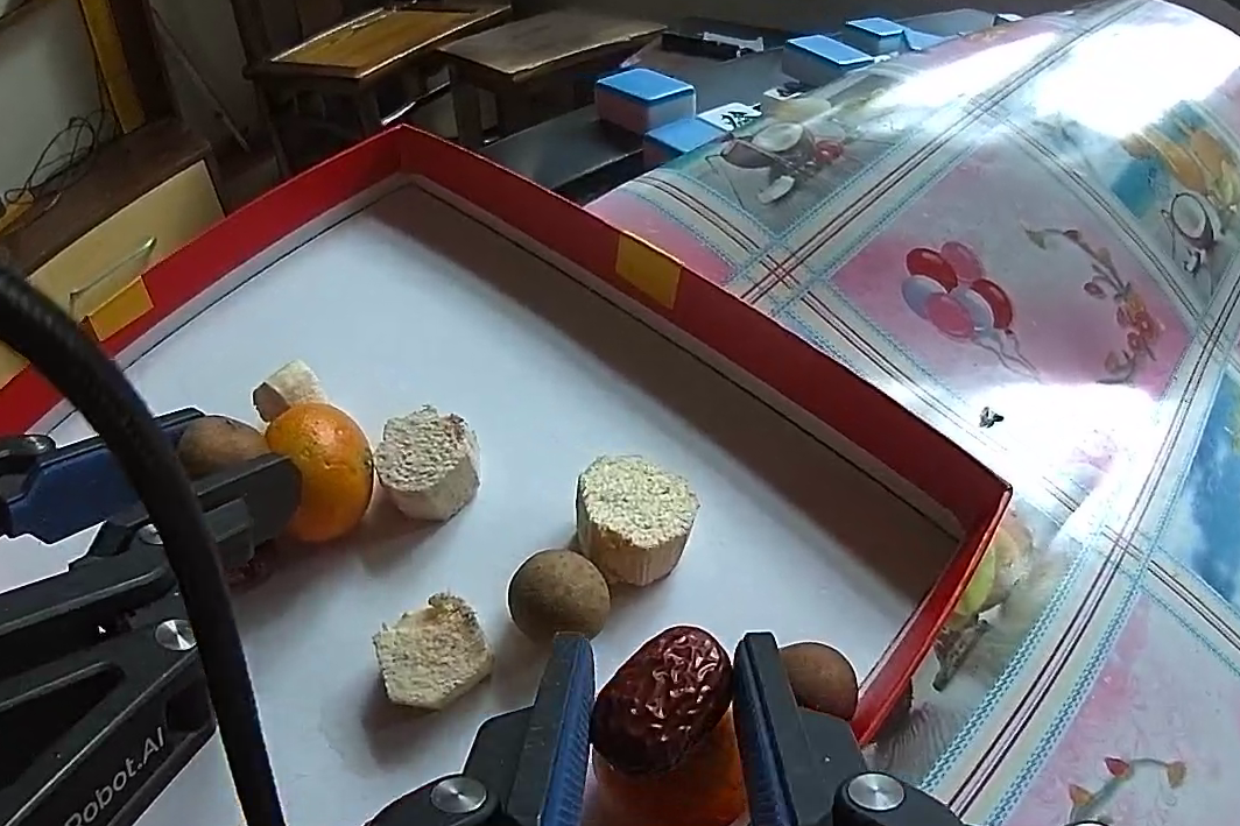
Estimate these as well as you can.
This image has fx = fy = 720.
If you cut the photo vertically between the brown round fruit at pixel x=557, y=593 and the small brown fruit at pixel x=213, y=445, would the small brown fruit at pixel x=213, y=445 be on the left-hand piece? yes
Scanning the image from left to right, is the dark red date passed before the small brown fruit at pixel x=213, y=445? no
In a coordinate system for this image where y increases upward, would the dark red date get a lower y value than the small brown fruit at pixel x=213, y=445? yes
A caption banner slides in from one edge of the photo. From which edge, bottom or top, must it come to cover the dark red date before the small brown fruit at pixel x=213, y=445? bottom
